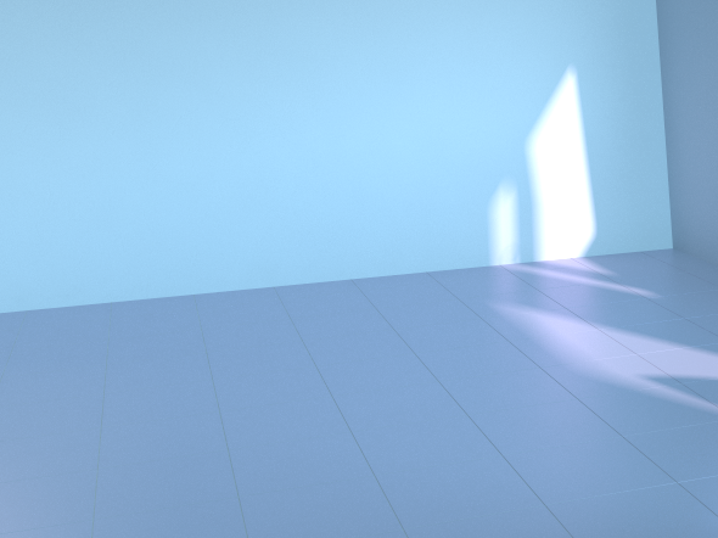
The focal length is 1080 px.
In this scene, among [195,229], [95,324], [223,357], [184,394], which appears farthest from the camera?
[195,229]

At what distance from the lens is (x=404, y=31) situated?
17.5ft

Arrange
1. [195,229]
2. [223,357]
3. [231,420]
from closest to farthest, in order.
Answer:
[231,420], [223,357], [195,229]

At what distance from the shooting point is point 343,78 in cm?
529

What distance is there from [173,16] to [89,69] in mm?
462

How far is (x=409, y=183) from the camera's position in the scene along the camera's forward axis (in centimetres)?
541

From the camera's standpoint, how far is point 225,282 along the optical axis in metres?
5.39

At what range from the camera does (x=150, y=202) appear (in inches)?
207

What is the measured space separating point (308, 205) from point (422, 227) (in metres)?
0.59

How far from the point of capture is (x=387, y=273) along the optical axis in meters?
5.49

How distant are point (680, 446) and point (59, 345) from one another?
8.79ft

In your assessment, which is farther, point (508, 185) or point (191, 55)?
point (508, 185)

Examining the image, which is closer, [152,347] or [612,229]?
[152,347]

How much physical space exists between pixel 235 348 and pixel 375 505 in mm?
1621

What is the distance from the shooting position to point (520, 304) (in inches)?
189

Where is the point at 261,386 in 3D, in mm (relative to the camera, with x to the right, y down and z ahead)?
(-352, 424, 3970)

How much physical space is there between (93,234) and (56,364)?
1006 mm

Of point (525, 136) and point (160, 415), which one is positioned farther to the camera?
point (525, 136)

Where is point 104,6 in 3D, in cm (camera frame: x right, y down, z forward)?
(-118, -122, 505)

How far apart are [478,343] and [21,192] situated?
232cm

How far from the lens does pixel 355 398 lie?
3.77 m

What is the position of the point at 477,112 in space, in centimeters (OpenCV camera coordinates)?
(60, -79, 543)

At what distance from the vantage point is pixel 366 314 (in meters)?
4.81
